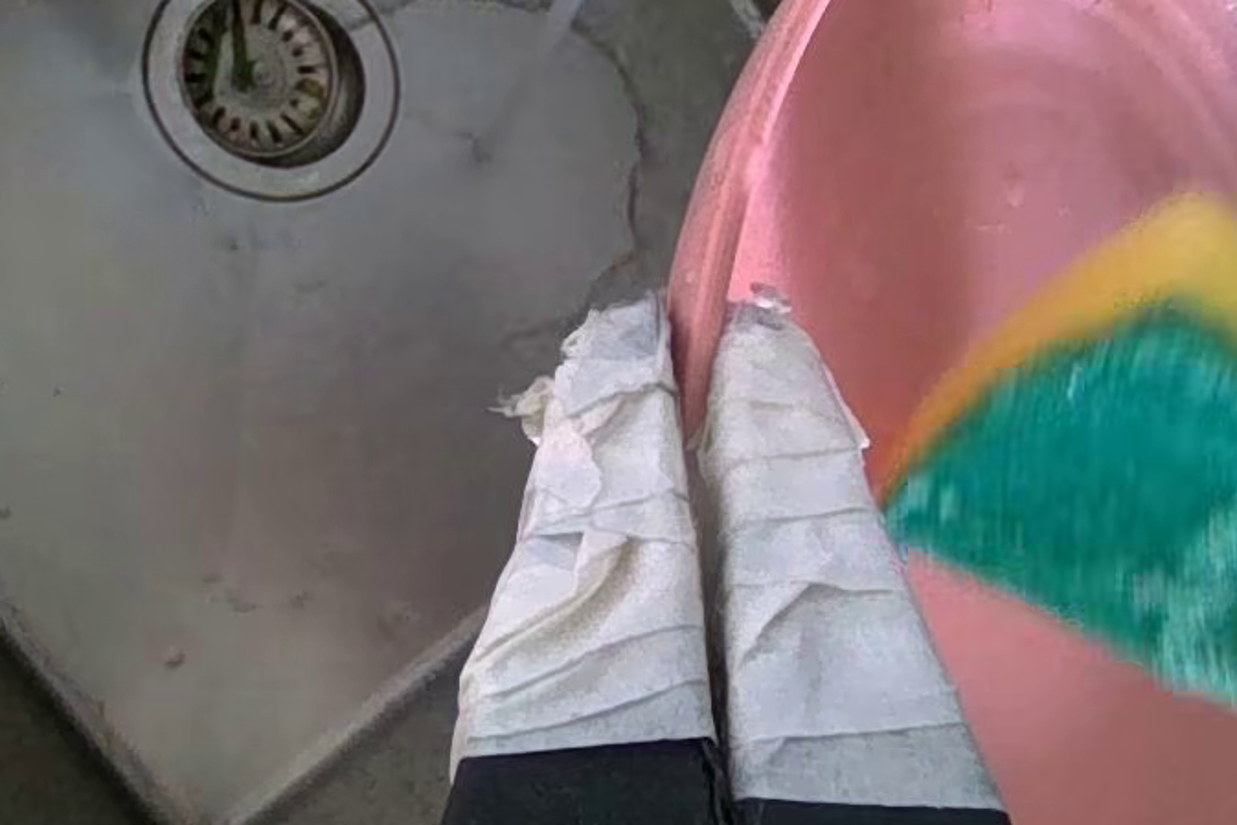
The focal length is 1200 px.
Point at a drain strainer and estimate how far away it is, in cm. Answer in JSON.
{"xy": [272, 76], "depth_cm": 57.1}
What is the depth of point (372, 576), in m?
0.56
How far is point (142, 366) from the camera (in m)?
0.54
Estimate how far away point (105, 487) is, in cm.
52.6
